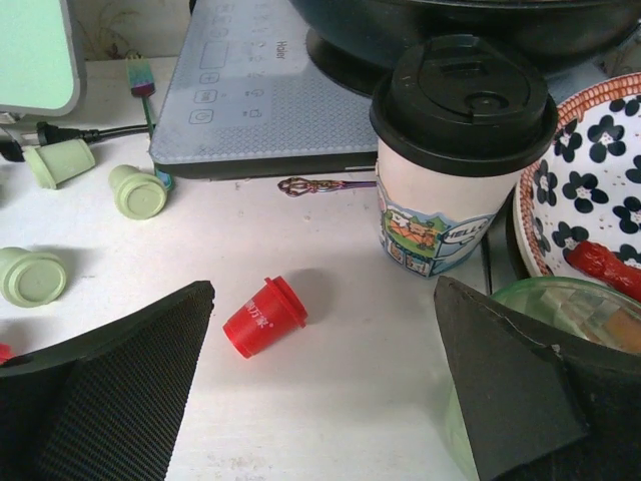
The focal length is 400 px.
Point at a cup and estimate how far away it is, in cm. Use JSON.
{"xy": [274, 313], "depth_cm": 21.9}
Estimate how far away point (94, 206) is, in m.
0.307
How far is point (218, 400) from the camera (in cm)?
21.8
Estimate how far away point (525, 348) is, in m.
0.082
